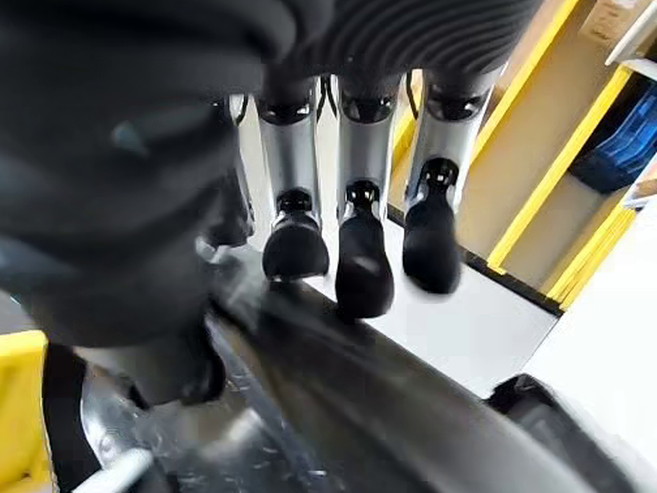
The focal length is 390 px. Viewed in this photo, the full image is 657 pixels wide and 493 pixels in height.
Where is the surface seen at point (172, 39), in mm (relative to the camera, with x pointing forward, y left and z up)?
(52, 20, 27)

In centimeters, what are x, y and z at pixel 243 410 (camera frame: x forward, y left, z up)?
(8.9, 2.0, -3.8)

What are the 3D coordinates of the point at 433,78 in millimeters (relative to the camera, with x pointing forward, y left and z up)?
(84, -22, 35)

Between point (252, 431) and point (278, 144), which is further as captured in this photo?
point (278, 144)

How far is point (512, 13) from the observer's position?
0.217 feet

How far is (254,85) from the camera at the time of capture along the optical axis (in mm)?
66

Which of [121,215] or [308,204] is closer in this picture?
[121,215]

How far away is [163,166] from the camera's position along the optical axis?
2.43 inches

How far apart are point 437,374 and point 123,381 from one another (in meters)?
0.080

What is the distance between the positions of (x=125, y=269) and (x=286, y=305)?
4.7 cm

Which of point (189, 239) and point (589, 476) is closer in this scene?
point (189, 239)

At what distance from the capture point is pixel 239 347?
95 mm

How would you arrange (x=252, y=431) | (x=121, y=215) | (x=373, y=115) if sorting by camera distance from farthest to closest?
(x=373, y=115)
(x=252, y=431)
(x=121, y=215)

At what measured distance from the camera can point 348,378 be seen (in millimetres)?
90

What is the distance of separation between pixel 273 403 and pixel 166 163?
0.183 feet

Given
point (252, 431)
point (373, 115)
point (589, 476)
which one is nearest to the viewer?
point (252, 431)

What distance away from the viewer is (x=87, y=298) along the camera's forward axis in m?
0.069

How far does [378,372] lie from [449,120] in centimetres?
6.8

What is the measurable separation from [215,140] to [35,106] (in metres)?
0.024

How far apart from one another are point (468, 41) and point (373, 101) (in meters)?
0.041

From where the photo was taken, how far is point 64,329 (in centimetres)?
7.1

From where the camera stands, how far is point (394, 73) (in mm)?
82

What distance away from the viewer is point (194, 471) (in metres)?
0.091
